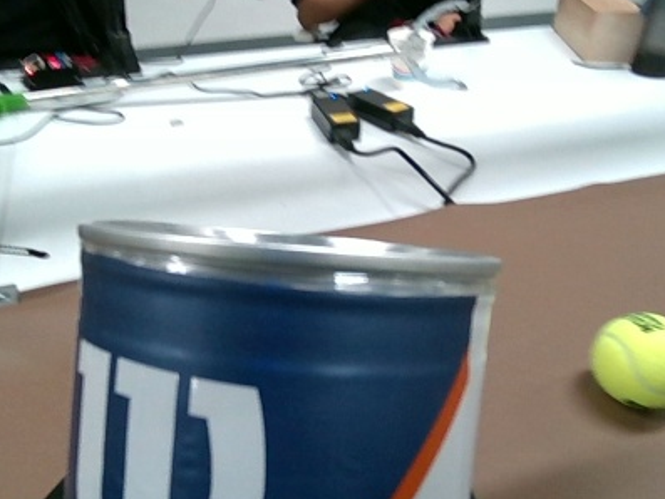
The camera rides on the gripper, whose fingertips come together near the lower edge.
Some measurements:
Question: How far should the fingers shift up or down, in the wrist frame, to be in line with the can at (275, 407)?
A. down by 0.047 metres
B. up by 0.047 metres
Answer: B. up by 0.047 metres

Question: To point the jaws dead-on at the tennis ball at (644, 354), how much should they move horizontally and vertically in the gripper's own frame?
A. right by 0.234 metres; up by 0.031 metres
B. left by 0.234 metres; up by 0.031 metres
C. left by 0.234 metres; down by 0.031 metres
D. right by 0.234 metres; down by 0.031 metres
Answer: D. right by 0.234 metres; down by 0.031 metres

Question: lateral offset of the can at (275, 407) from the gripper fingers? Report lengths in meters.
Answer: Right by 0.005 metres

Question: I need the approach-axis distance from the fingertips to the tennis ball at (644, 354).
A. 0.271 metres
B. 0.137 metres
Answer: A. 0.271 metres

